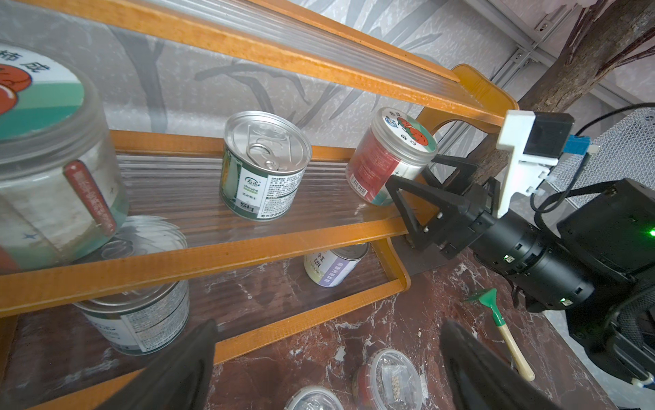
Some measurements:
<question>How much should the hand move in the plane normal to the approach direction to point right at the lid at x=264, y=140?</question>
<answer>5.3 cm left; 4.4 cm up</answer>
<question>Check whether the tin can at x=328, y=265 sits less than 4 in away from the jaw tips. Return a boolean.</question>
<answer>false</answer>
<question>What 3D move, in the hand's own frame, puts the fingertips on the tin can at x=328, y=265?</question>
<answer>0.4 cm right; 12.7 cm down; 18.6 cm forward</answer>
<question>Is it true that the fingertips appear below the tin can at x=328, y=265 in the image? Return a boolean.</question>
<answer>true</answer>
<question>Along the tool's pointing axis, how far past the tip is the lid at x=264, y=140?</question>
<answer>13.8 cm</answer>
